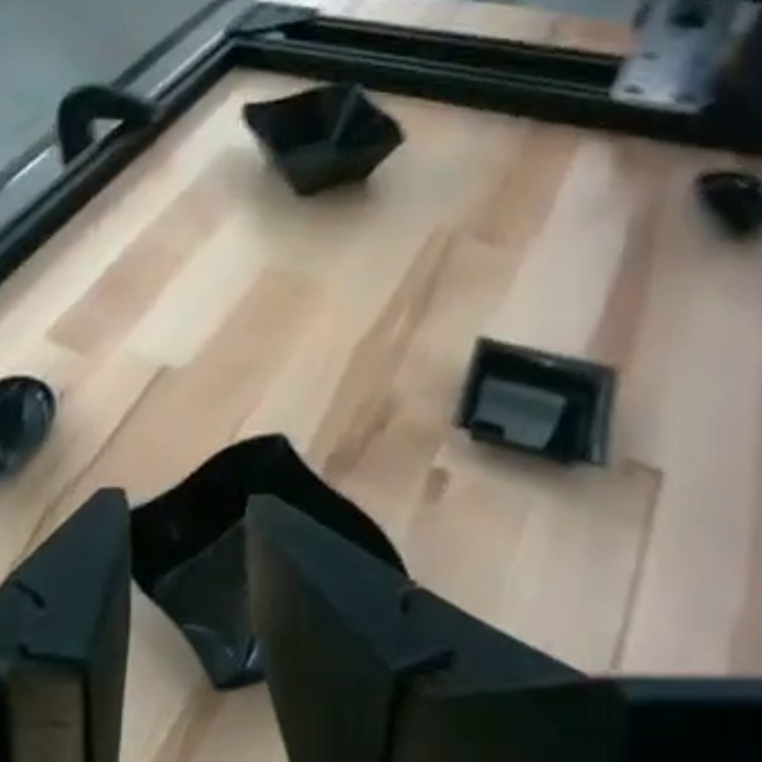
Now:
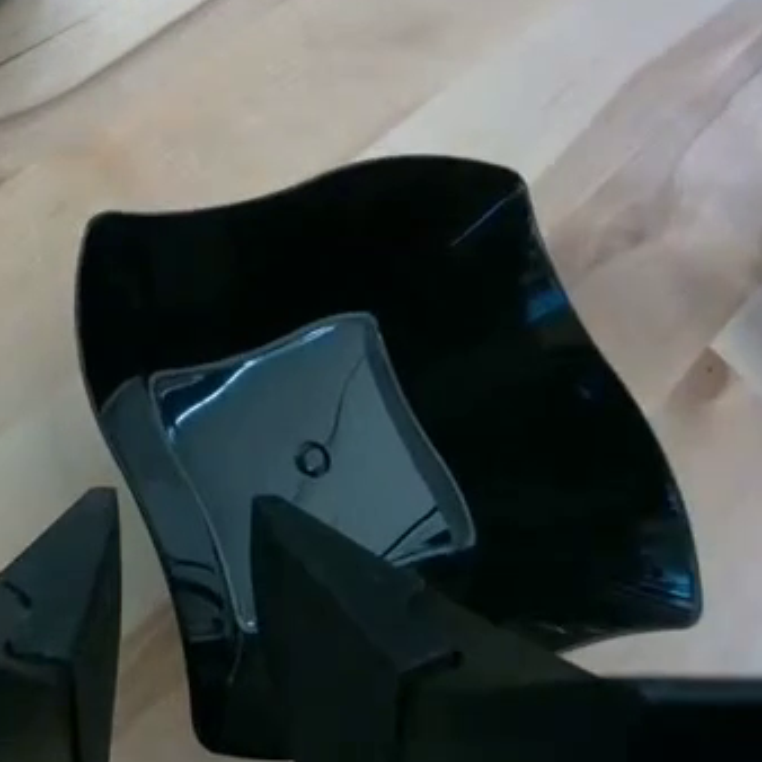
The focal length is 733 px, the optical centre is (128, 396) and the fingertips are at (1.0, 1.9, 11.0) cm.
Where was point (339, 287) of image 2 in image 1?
[228, 507]
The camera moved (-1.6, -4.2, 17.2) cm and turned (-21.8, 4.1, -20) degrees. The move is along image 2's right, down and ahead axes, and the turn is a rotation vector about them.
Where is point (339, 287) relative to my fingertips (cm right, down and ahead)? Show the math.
In image 1: (228, 507)
Lens distortion: small
Corrected for the turn = (228, 507) rotated by (21.8, -4.1, 20) degrees = (181, 249)
Shift in x = 181 - 339 = -158 px
Pixels from centre = 181 - 128 = 53 px
Depth = (focal length * move right - pixels from centre * move ahead) / shift = (733 * (-1.6) - 53 * 17.2) / (-158) = (-1172.8 - 911.6) / (-158) = -2084.4 / (-158) = 13.2 cm
Right of the camera = (x - centre x) * depth / focal length = (339 - 128) * 13.2 / 733 = 3.8 cm
Down from the camera = (y - centre y) * depth / focal length = (287 - 396) * 13.2 / 733 = -2.0 cm
From the fingertips = (right, down, depth) - fingertips = (3.8, -2.0, 13.2) - (1.0, 1.9, 11.0) = (2.8, -3.9, 2.2) cm
Between the fingers? no
